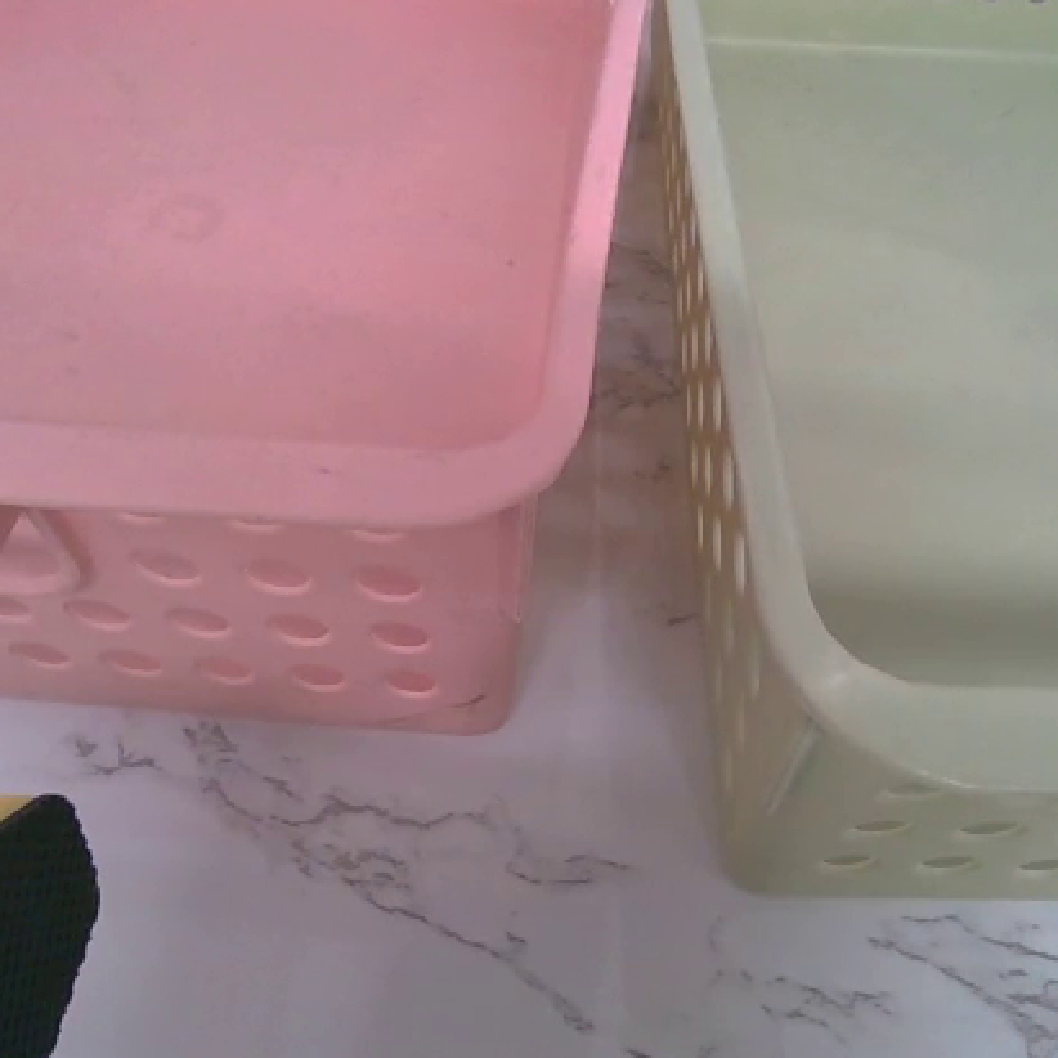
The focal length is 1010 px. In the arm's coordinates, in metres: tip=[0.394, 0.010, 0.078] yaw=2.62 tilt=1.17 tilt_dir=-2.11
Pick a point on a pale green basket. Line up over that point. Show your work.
Pale green basket: pixel (1036, 204)
Going straight down, the gripper lands at: (559, 1028)
Offset right in the picture ≈ 0.124 m
Offset up in the picture ≈ 0.210 m
Picture right, in the arm's axes = (cos(yaw), sin(yaw)) = (cos(2.62), sin(2.62)) = (-0.867, 0.498)
Picture up, in the arm's axes = (-sin(yaw), cos(yaw)) = (-0.498, -0.867)
Move = offset right × picture right + offset up × picture up = 0.124 × (-0.867, 0.498) + 0.210 × (-0.498, -0.867) = (-0.212, -0.120) m
Goal = tip + move = (0.394, 0.010) + (-0.212, -0.120) = (0.182, -0.110) m
Distance to move = √((-0.212)² + (-0.120)²) = 0.244 m
Lined up before moving (within 0.02 m)? 0.244 ≥ 0.02, so no
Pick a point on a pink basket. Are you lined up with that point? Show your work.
Pink basket: pixel (220, 214)
Going straight down, the gripper lands at: (559, 1028)
Offset right in the picture ≈ -0.094 m
Offset up in the picture ≈ 0.193 m
Picture right, in the arm's axes = (cos(yaw), sin(yaw)) = (cos(2.62), sin(2.62)) = (-0.867, 0.498)
Picture up, in the arm's axes = (-sin(yaw), cos(yaw)) = (-0.498, -0.867)
Move = offset right × picture right + offset up × picture up = -0.094 × (-0.867, 0.498) + 0.193 × (-0.498, -0.867) = (-0.015, -0.214) m
Goal = tip + move = (0.394, 0.010) + (-0.015, -0.214) = (0.379, -0.204) m
Distance to move = √((-0.015)² + (-0.214)²) = 0.215 m
Lined up (within 0.02 m)? 0.215 ≥ 0.02, so no
